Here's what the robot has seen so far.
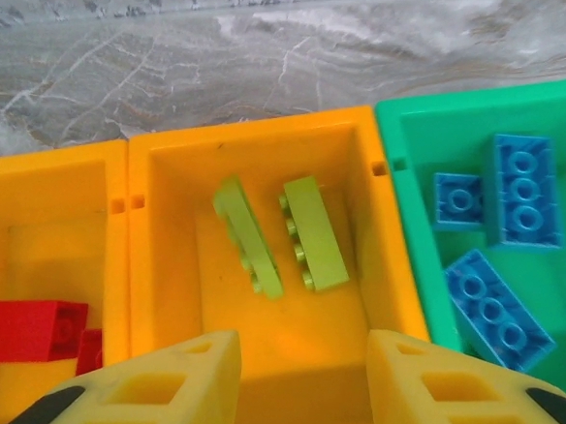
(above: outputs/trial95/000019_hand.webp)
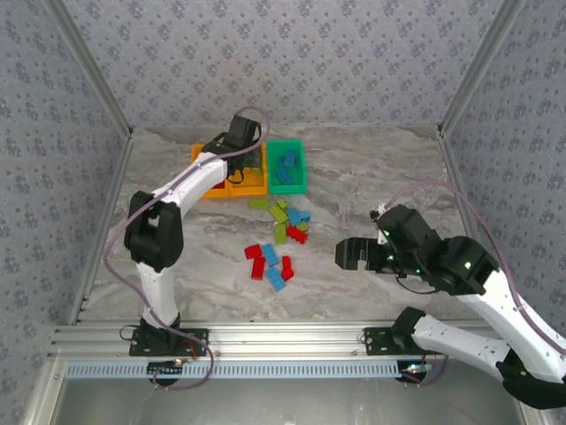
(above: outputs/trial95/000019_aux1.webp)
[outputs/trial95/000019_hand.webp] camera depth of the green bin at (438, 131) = 7.7 inches
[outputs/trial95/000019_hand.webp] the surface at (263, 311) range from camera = 9.1 inches
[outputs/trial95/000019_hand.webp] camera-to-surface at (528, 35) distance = 11.2 inches
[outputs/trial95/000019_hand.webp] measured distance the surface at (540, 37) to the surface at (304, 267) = 10.2 inches
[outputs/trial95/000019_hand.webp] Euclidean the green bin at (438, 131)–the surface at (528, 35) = 6.7 inches
